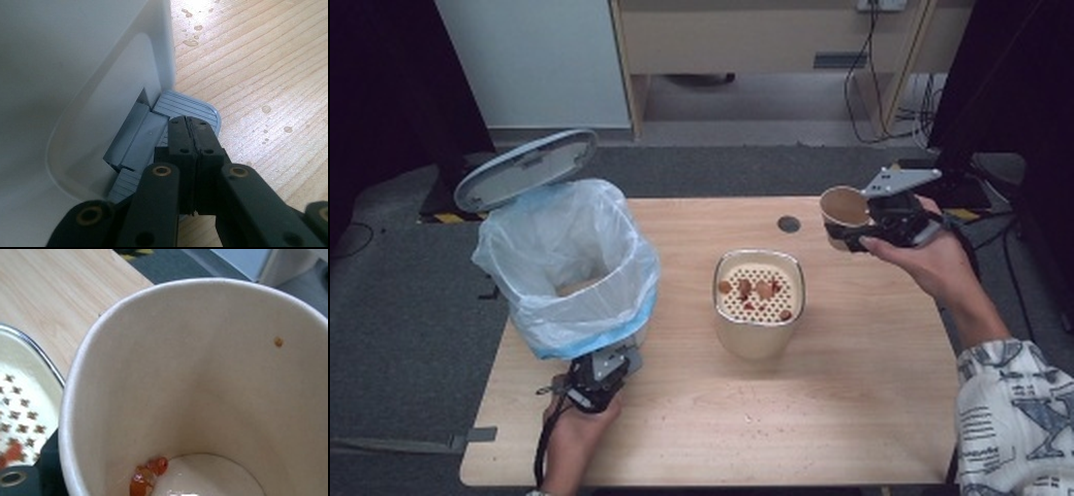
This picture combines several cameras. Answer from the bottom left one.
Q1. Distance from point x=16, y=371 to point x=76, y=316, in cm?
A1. 21.5 centimetres.

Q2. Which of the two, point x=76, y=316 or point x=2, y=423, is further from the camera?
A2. Point x=76, y=316.

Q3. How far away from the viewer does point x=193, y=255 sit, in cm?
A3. 177.3 centimetres.

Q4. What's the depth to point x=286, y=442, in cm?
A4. 12.1 centimetres.

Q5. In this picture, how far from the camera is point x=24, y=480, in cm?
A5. 6.6 centimetres.

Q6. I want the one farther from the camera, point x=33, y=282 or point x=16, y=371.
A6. Point x=33, y=282.

